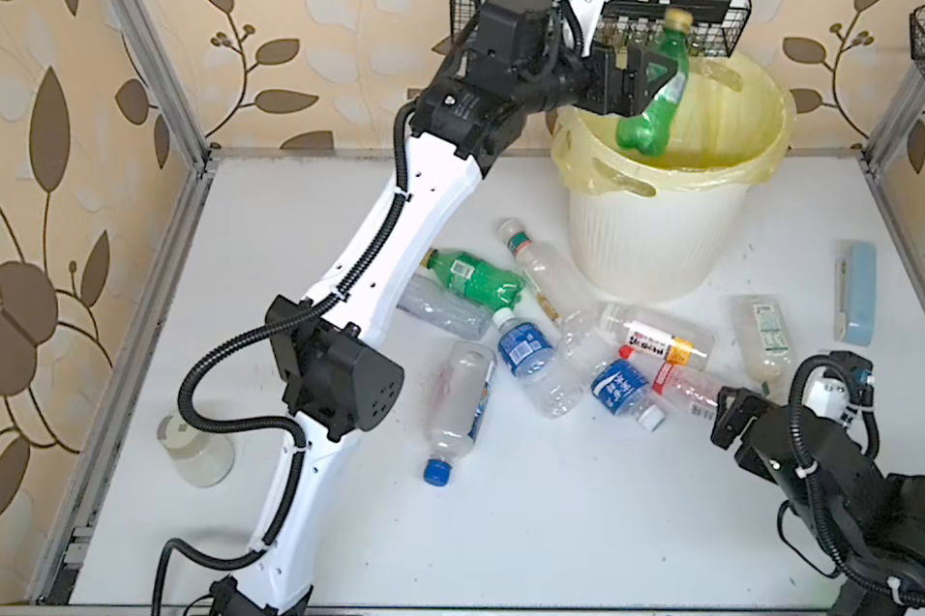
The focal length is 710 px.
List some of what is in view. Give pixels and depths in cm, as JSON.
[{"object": "clear bottle green red neck", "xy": [548, 278], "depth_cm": 102.6}, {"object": "white ribbed waste bin", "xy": [659, 239], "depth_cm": 91.6}]
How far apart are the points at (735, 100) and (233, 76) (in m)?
0.767
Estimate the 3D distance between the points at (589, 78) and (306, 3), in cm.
52.9
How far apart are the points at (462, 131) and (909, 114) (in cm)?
91.7
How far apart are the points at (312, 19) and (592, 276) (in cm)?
56.7
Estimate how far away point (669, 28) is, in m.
0.789
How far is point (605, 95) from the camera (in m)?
0.694
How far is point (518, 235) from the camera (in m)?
1.063
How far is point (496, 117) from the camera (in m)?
0.607
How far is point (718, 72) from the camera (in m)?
0.955
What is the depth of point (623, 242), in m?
0.930
